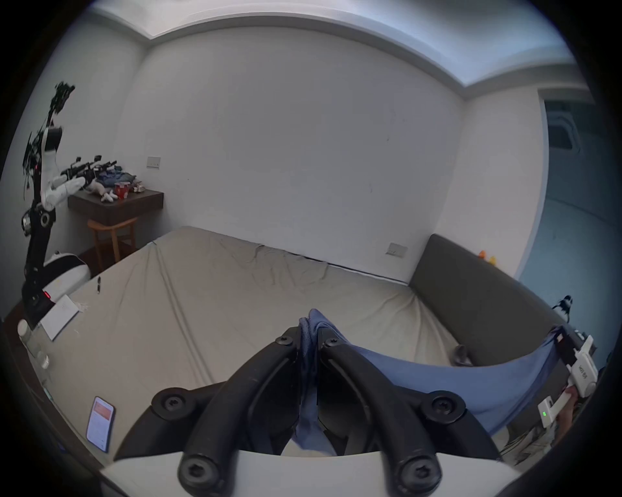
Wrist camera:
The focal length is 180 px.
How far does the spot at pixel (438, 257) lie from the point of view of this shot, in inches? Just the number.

46.8

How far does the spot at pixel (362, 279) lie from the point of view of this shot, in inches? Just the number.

52.3

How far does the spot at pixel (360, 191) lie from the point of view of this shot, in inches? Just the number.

49.6

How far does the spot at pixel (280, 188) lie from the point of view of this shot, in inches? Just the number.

48.9

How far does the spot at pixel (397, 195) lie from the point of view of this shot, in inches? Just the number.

50.0

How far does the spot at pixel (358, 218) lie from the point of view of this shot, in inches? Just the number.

52.4

